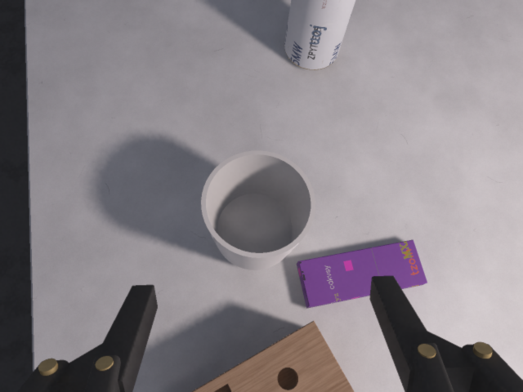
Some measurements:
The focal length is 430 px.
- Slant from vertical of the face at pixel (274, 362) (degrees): 90 deg
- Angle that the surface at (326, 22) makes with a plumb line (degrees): 0 deg
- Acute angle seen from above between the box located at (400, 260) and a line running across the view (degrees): 11 deg
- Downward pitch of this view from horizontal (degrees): 69 deg
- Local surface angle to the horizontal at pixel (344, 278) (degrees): 0 deg
